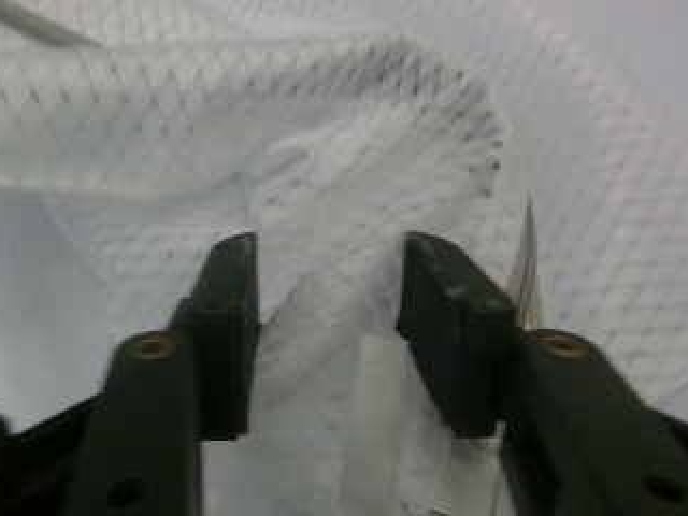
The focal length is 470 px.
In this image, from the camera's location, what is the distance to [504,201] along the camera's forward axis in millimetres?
127

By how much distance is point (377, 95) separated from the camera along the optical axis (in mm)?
140

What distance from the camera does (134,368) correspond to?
0.212 ft

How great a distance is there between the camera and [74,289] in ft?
0.477

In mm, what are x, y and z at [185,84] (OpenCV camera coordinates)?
(-45, -49, 129)

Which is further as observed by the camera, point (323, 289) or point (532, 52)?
point (532, 52)

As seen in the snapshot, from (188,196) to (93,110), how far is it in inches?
1.38

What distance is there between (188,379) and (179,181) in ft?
0.295

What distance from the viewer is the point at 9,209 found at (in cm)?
15.8

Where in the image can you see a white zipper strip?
(377,424)

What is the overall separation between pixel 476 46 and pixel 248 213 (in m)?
0.101

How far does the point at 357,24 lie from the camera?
171 mm

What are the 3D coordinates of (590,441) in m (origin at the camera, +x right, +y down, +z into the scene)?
(0.029, 0.022, 0.057)

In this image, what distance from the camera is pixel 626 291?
5.37 inches

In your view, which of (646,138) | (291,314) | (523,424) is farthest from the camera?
(646,138)

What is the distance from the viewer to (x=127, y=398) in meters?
0.059

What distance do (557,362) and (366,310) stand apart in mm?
53

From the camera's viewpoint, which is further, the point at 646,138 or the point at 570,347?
the point at 646,138
